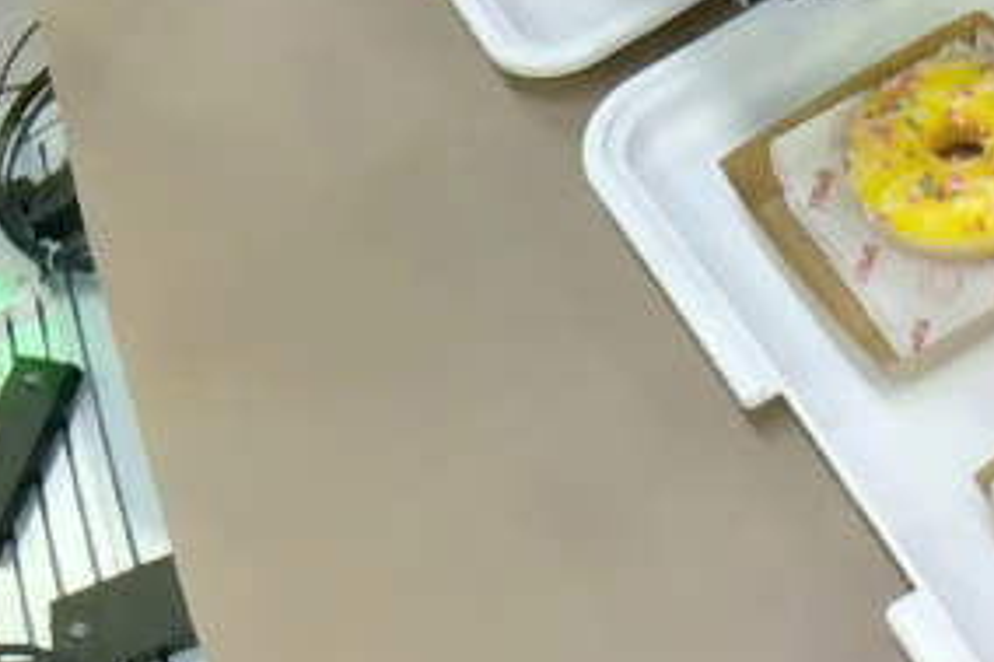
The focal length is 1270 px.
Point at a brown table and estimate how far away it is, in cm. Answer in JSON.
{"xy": [439, 380], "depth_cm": 56.8}
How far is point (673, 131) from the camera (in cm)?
58.1
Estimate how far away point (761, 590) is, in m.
0.468
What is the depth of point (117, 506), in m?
0.792
